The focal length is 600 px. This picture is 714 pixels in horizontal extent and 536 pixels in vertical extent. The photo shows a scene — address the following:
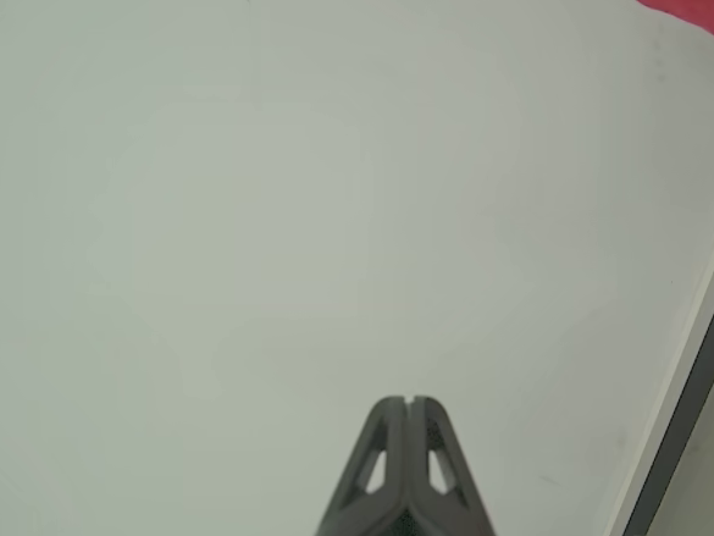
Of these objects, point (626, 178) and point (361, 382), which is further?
point (361, 382)

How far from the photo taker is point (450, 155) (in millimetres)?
660

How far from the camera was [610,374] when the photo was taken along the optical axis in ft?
2.504

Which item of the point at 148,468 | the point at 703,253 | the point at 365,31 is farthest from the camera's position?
the point at 148,468

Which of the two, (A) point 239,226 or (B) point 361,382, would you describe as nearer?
(A) point 239,226

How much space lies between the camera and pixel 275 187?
0.680m

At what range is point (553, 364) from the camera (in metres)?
0.758

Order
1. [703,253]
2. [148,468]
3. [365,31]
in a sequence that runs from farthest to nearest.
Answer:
[148,468]
[703,253]
[365,31]

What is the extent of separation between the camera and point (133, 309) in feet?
2.431

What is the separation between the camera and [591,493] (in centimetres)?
84.7

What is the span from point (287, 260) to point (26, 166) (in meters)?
0.280

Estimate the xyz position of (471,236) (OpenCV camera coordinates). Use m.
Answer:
(0.131, -0.036, 0.694)

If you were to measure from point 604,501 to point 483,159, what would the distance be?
22.23 inches

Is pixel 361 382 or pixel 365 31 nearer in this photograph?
pixel 365 31

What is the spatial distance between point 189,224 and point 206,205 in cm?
3.0

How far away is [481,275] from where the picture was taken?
0.712 meters

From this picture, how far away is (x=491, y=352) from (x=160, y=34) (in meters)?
0.493

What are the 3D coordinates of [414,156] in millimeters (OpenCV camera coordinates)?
(61, -116, 662)

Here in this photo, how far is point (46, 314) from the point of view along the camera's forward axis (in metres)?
0.744

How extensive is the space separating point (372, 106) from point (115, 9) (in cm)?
25.0

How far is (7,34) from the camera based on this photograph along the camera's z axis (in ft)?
2.060

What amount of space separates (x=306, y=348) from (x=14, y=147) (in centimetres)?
37.0

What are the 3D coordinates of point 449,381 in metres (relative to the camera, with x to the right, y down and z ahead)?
(0.120, 0.147, 0.769)
